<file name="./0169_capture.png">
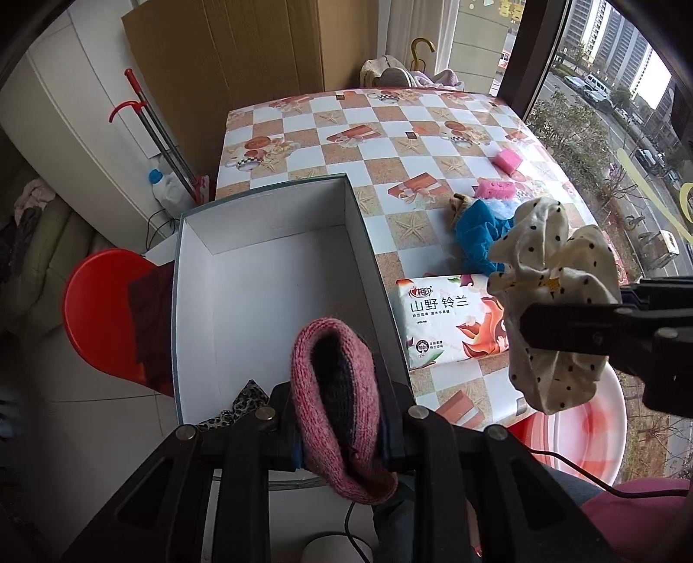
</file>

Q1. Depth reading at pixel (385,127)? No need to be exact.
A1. ~45 cm

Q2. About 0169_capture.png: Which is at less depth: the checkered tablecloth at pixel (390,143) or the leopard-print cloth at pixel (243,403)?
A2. The leopard-print cloth

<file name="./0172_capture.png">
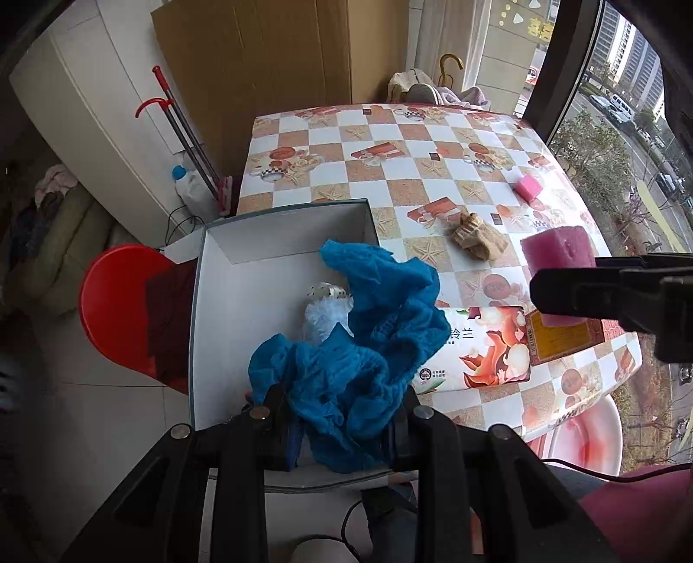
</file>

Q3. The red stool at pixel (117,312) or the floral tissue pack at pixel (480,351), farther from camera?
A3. The red stool

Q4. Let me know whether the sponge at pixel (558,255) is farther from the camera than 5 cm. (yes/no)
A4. Yes

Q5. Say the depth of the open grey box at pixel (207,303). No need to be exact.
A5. ~28 cm

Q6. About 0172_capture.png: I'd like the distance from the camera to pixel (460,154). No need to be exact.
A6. ~46 cm

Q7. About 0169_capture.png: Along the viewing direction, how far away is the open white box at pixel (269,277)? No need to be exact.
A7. ~34 cm

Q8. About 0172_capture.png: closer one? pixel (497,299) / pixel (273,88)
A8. Pixel (497,299)

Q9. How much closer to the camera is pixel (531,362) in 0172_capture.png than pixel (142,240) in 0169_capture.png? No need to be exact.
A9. 63 cm

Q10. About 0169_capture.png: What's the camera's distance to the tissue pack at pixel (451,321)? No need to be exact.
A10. ~25 cm

